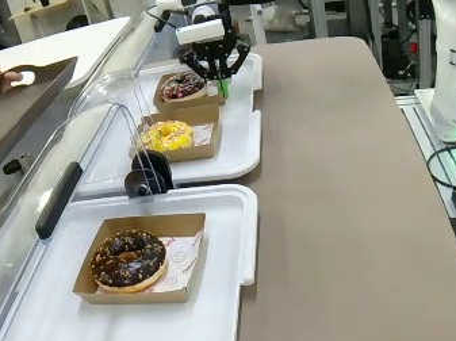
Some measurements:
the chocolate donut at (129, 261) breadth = 9.2 cm.
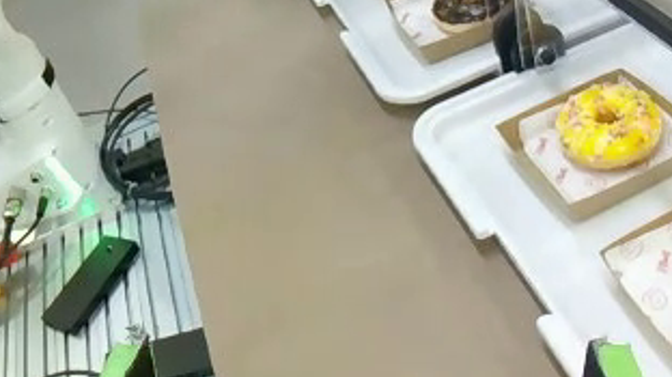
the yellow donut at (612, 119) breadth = 9.1 cm.
